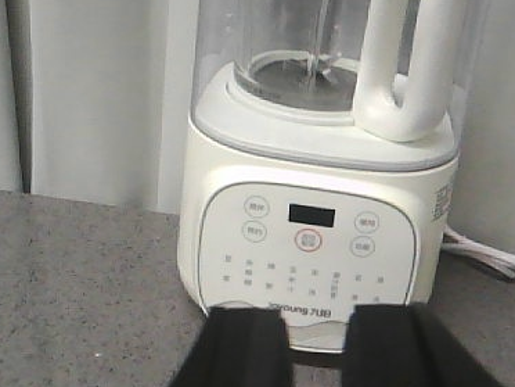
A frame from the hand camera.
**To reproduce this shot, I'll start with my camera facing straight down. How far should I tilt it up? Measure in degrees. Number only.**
61

